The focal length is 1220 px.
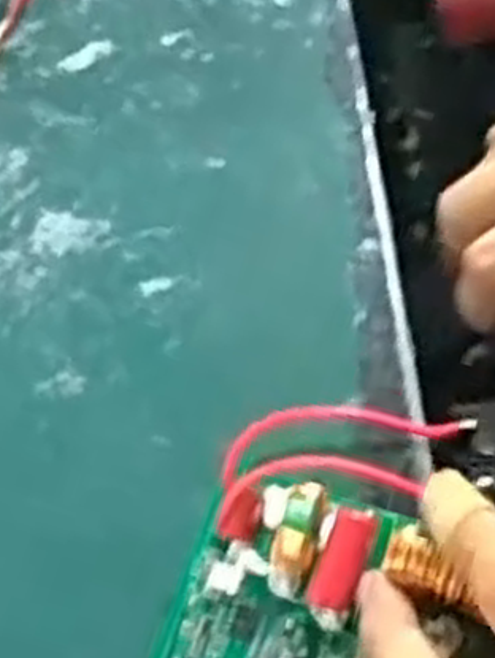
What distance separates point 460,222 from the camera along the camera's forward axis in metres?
0.389

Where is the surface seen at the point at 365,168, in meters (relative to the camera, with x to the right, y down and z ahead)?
(0.039, -0.053, 0.399)

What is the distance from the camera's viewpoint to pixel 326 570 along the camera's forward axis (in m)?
0.346

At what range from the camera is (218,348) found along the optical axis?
15.38 inches

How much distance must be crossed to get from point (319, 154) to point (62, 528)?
5.64 inches

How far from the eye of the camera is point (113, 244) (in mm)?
401

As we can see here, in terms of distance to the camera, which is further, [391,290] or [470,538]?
[391,290]

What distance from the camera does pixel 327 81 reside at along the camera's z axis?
16.01 inches

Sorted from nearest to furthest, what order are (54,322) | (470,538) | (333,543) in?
(470,538) → (333,543) → (54,322)

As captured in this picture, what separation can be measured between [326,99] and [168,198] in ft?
0.204

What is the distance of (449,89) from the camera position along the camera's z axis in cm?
116.4

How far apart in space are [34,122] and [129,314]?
76 millimetres

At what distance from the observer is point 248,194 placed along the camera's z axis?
0.400 m

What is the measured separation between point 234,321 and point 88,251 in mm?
53

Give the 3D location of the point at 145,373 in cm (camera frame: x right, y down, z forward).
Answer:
(-3.2, 1.4, 39.1)

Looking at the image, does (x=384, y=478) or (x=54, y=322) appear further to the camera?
(x=54, y=322)

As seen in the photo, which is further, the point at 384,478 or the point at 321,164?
the point at 321,164

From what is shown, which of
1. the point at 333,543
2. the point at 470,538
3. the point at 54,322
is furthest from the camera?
the point at 54,322

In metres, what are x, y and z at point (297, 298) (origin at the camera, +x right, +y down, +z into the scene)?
(0.016, -0.010, 0.391)

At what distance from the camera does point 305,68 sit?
408 mm

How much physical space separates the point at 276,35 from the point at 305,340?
0.106m

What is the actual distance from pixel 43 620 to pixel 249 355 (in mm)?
99

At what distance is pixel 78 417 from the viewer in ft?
1.281
